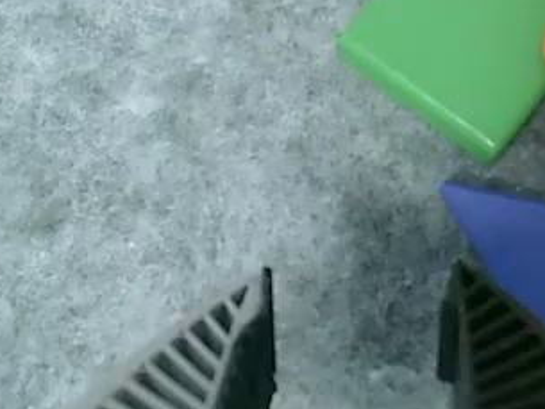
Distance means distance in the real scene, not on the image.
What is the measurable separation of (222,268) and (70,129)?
0.140ft

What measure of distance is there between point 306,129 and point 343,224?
19 millimetres

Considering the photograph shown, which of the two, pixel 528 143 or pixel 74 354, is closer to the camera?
pixel 528 143

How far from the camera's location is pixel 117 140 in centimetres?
15.9

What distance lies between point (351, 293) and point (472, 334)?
0.033m

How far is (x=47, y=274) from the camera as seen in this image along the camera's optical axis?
6.31 inches

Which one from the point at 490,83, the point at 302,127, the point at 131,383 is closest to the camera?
the point at 131,383

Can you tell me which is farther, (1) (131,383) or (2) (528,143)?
(2) (528,143)

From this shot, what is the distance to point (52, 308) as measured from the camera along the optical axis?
0.159 metres

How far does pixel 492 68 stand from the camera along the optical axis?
0.128 m

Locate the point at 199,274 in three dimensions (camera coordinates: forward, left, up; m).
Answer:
(0.151, 0.013, -0.013)

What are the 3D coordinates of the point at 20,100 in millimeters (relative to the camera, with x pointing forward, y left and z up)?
(167, 50, 21)

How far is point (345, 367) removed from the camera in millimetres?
141

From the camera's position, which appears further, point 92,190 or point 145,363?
point 92,190

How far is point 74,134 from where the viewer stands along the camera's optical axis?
162 mm

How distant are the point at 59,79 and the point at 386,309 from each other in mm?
80

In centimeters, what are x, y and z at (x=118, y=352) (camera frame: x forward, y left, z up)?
(15.3, 2.8, -2.7)

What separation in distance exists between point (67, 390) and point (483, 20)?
0.330ft

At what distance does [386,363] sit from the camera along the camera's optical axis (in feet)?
0.455

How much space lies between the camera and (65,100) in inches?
6.46

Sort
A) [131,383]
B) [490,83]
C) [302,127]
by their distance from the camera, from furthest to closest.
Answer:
1. [302,127]
2. [490,83]
3. [131,383]

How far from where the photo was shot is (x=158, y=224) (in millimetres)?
155

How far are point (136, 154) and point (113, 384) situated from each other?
0.218 ft
